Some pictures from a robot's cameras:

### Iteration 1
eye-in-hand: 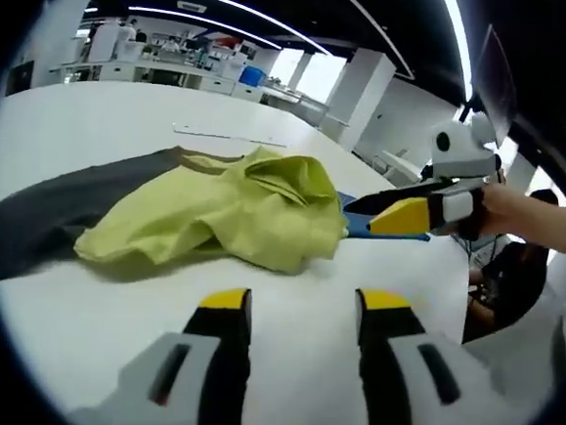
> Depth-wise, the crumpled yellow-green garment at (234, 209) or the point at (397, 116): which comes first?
the crumpled yellow-green garment at (234, 209)
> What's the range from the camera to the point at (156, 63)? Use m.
1.587 meters

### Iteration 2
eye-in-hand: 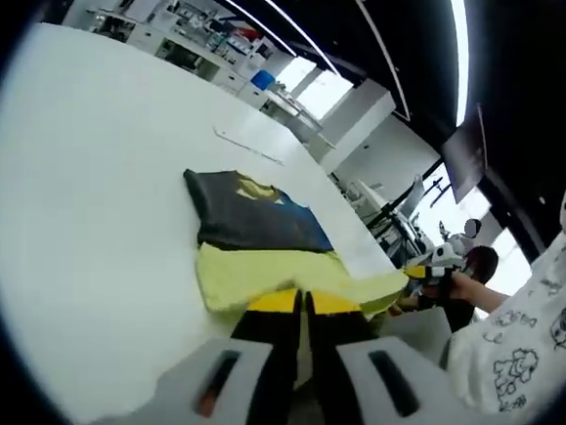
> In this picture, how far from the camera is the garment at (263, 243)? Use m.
0.337 meters
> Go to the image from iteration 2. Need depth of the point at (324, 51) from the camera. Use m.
4.372 meters
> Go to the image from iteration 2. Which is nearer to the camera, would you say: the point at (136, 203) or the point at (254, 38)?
the point at (136, 203)
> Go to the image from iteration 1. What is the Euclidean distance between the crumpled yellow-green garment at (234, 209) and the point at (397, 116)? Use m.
5.583 meters
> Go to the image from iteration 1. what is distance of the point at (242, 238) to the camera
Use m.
0.188 meters
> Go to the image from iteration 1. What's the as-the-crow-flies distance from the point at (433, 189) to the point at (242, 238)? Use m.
0.212 meters
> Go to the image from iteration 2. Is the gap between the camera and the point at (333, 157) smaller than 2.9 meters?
no
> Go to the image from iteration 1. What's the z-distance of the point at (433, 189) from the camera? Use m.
0.186 meters
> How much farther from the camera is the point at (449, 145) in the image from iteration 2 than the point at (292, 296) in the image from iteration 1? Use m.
0.510 meters
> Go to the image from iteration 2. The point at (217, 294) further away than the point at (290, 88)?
no
